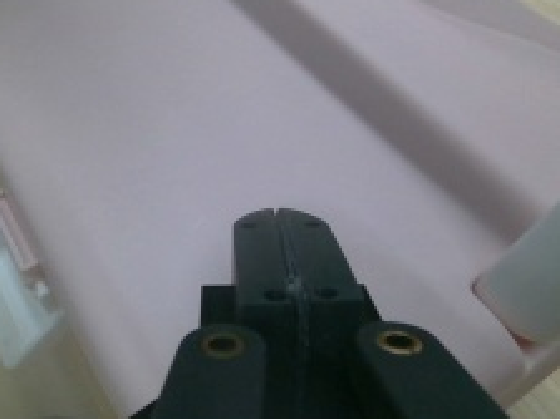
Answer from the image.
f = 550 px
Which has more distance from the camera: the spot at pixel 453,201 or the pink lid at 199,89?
The pink lid at 199,89.
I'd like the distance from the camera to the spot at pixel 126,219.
11.2 cm.
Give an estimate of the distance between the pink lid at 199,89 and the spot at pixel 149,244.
5.4 cm.
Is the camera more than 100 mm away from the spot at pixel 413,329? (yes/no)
No.
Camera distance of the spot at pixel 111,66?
15.4 cm.
